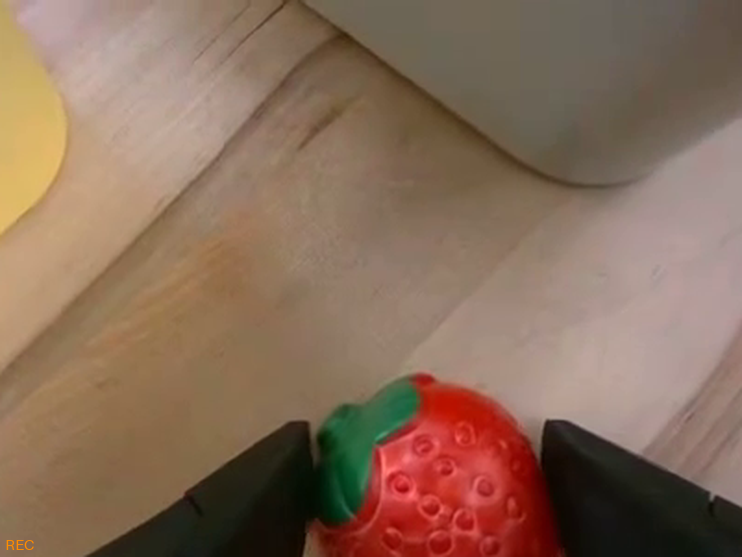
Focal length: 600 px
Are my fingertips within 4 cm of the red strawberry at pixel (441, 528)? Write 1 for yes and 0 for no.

1

